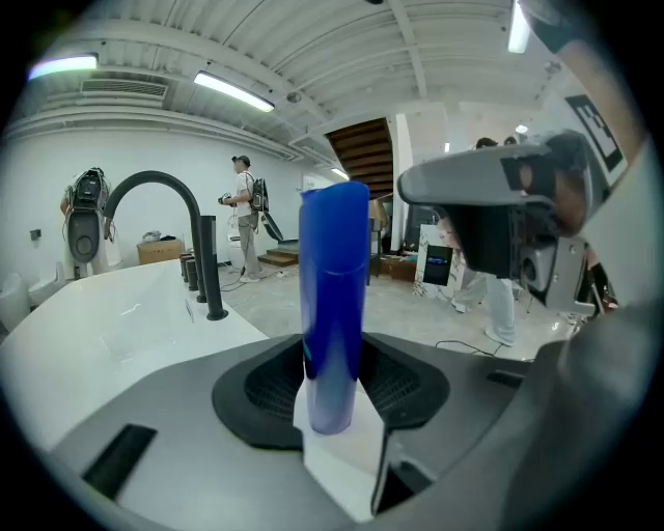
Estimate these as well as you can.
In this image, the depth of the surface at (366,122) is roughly 93.9 inches.
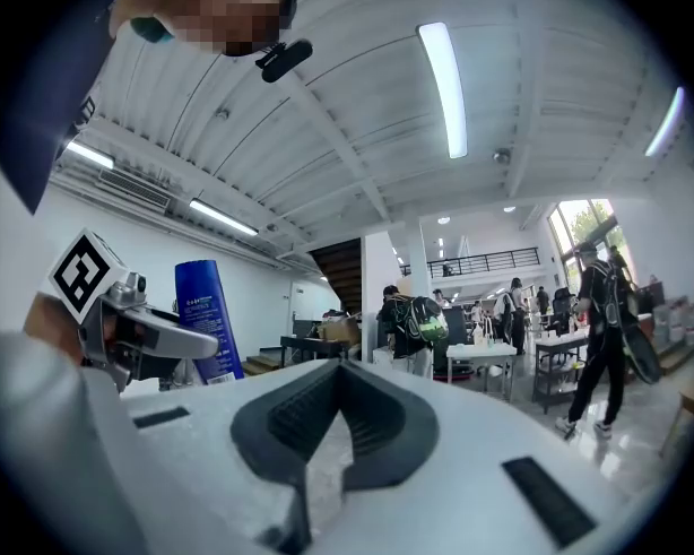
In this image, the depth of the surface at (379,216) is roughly 107.0 inches.
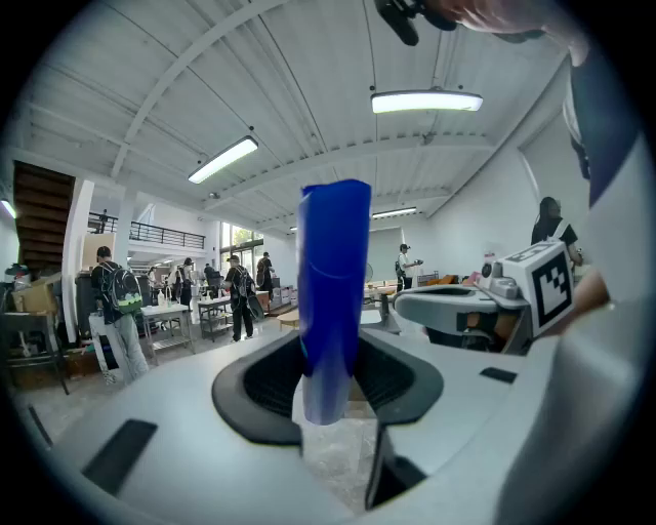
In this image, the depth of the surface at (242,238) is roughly 216.7 inches.
